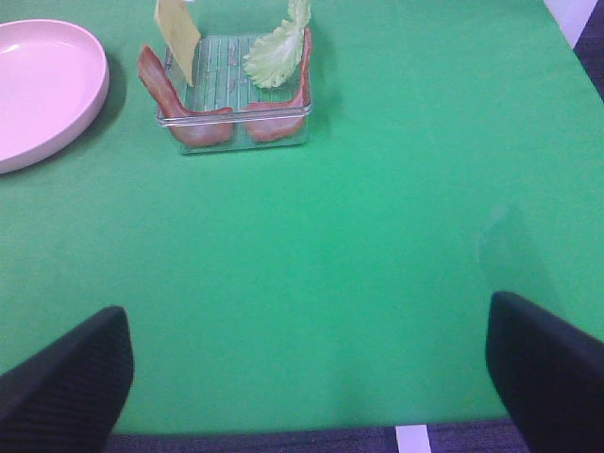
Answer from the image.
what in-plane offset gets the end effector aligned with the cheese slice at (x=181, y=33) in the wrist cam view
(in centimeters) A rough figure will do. Left by 11 cm, then up by 7 cm
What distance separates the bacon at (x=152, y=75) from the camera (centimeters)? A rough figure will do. 39 cm
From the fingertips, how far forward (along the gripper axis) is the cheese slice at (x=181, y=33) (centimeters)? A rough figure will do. 42 cm
